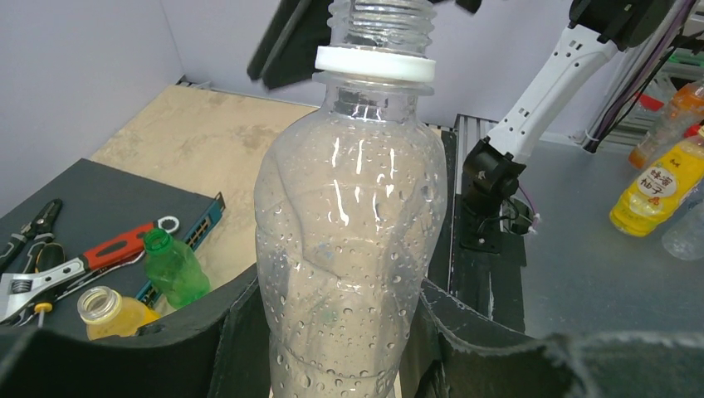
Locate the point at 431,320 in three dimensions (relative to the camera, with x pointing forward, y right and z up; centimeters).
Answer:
(8.0, 1.7, -2.7)

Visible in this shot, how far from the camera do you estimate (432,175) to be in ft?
0.29

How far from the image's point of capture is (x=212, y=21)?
838 mm

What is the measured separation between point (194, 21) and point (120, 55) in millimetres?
191

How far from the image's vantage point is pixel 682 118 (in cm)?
65.9

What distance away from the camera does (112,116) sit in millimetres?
758

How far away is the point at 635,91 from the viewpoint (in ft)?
2.34

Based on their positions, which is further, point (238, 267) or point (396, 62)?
point (238, 267)

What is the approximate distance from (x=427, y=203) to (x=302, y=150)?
3.3 cm

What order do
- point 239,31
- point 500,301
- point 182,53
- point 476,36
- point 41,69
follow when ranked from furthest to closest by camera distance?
point 182,53
point 239,31
point 476,36
point 41,69
point 500,301

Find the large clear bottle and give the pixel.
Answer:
(349, 215)

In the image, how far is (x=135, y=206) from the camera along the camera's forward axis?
23.24 inches

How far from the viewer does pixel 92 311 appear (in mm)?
299

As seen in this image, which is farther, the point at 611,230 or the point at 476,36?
the point at 476,36

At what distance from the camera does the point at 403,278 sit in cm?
8.9

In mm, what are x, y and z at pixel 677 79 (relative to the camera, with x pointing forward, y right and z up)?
(1073, 972, 367)

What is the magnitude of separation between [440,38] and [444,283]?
508mm

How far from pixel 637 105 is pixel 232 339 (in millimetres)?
1147
